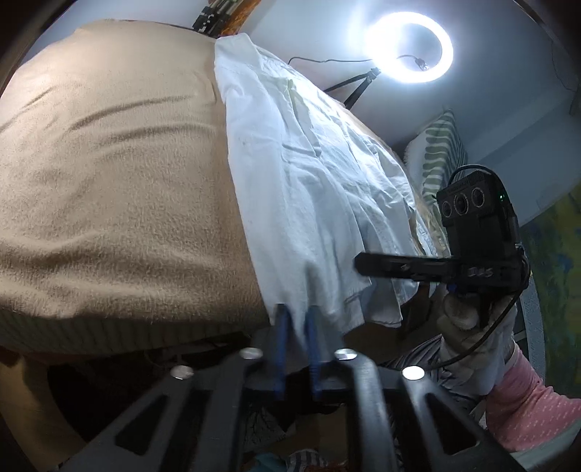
How far is the surface at 260,89 from where the picture was taken, in centimetres?
21.5 cm
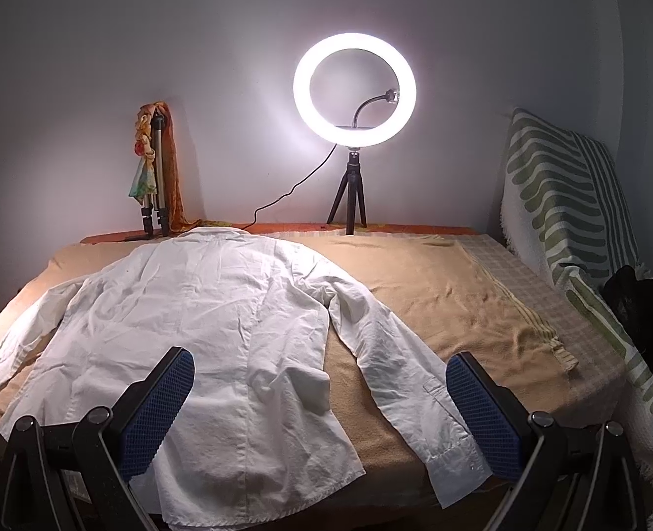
How far is the surface at 220,181 from where the picture was taken, in centimetres?
72.0 cm
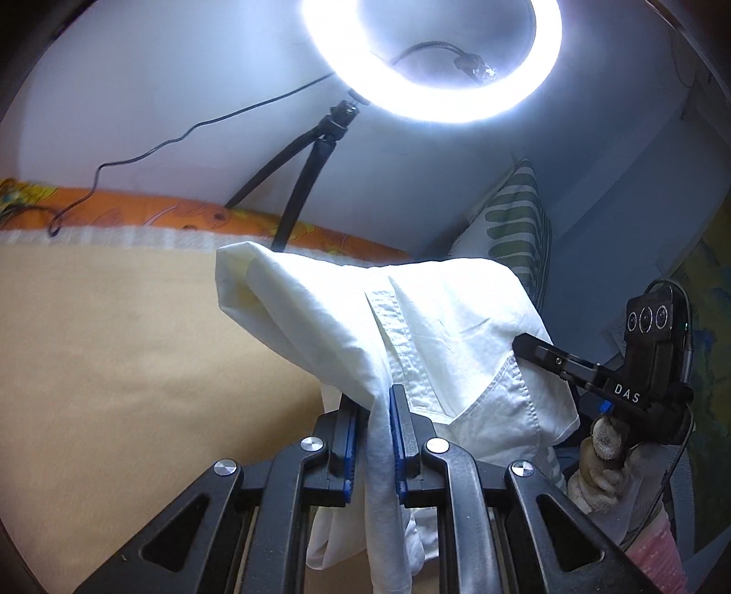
How far is the surface at 572,197 from where the picture was taken, in centimetres?
86.3 cm
